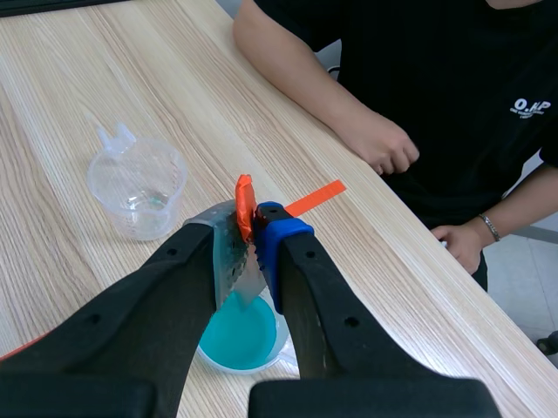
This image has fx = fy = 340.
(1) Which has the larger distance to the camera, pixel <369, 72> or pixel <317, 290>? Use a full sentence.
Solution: Comparing how far pixel <369, 72> and pixel <317, 290> are from the camera, the farther is pixel <369, 72>.
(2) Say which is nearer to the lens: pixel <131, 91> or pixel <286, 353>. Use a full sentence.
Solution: Of the two, pixel <131, 91> and pixel <286, 353>, the one nearest the camera is pixel <286, 353>.
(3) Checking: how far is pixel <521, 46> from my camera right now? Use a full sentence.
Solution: The estimated depth of pixel <521, 46> from the camera is 431 millimetres.
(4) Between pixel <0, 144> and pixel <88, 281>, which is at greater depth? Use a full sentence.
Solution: In terms of distance to the camera, between pixel <0, 144> and pixel <88, 281> the larger belongs to pixel <0, 144>.
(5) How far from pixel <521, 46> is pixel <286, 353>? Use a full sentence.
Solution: From pixel <286, 353> to pixel <521, 46> it is 476 millimetres.
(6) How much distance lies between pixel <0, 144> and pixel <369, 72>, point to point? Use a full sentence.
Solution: The real-world distance between pixel <0, 144> and pixel <369, 72> is approximately 528 millimetres.
